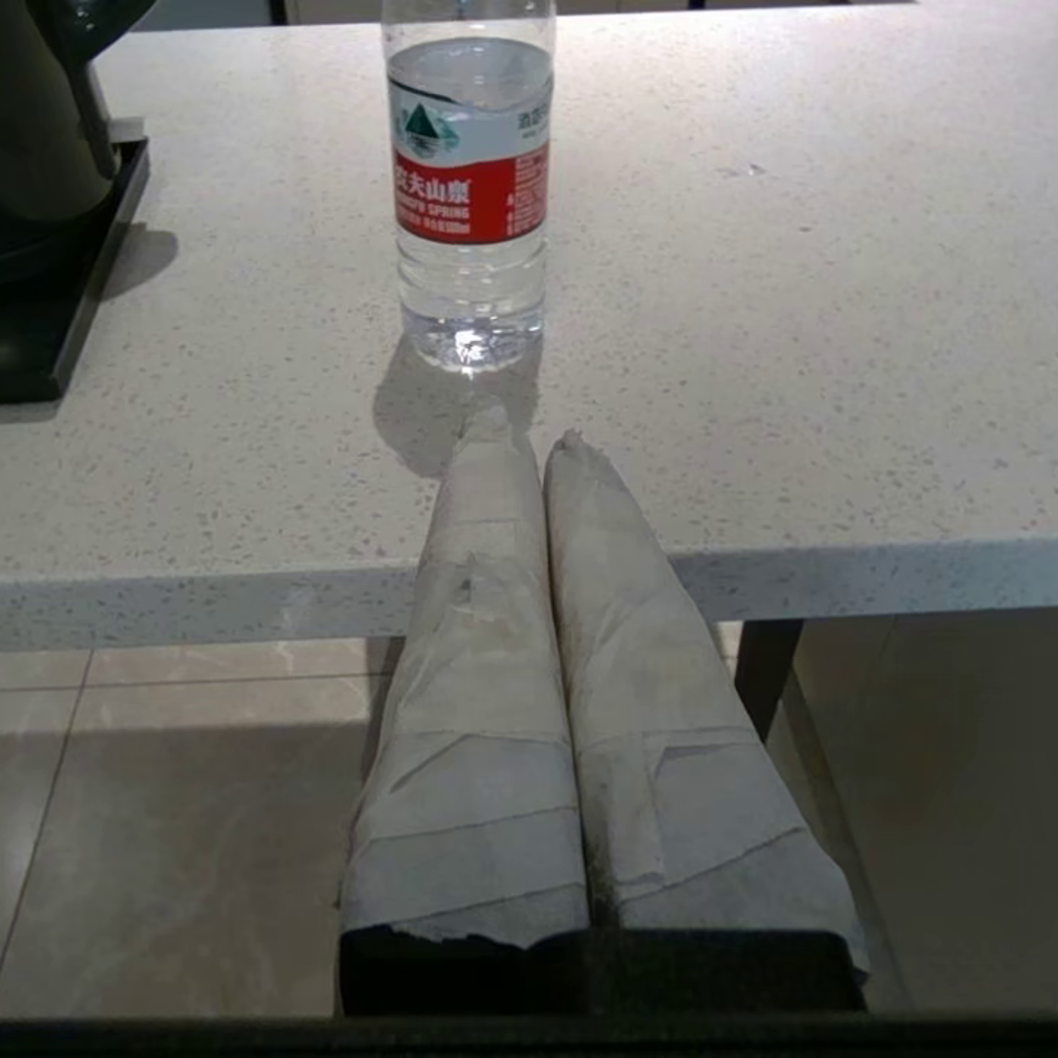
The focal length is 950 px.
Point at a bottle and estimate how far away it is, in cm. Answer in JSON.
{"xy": [463, 46], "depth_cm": 31.0}
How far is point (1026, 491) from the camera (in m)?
0.319
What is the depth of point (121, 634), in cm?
32.2
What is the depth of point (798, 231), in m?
0.454
